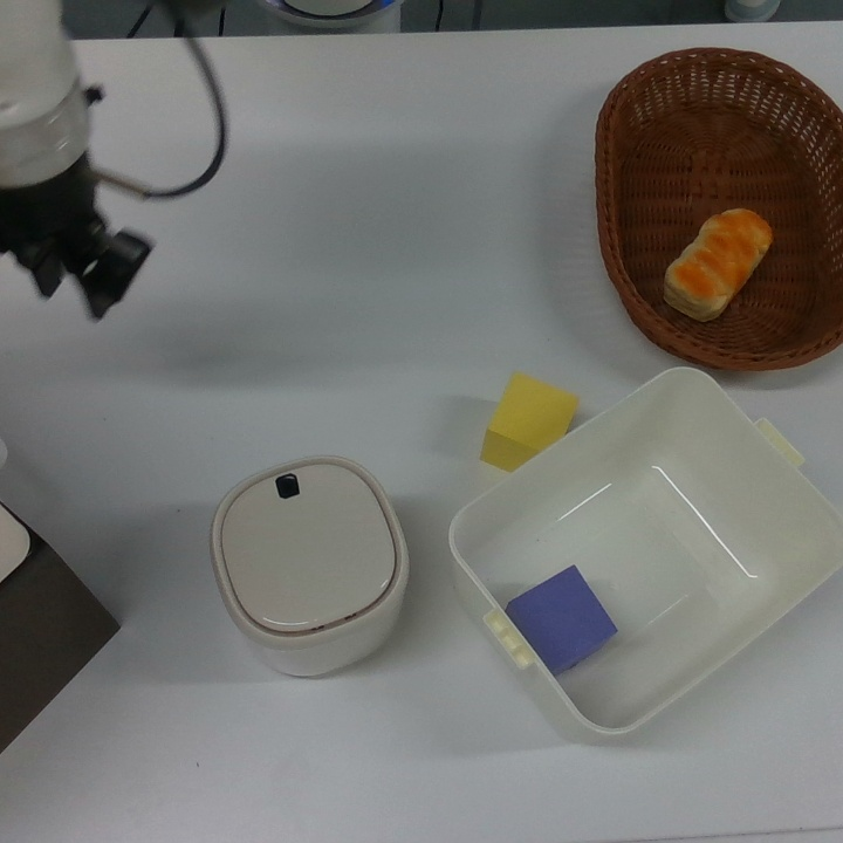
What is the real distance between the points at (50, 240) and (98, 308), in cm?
9.3
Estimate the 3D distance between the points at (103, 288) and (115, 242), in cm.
4.8
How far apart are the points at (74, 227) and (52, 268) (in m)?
0.114
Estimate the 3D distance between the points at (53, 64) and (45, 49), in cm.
1.4
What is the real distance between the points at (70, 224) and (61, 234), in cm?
2.9
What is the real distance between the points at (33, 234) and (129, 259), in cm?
6.0
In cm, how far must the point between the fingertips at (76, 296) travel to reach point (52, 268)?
2.6
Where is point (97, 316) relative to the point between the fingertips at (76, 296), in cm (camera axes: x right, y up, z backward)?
1.8, -1.5, 1.0
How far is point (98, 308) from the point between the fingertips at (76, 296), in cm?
2.8
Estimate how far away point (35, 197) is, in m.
0.591
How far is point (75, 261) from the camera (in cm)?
67.4
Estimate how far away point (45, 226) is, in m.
0.616
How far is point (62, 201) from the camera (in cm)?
60.7
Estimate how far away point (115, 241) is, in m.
0.655
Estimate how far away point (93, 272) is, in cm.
70.6
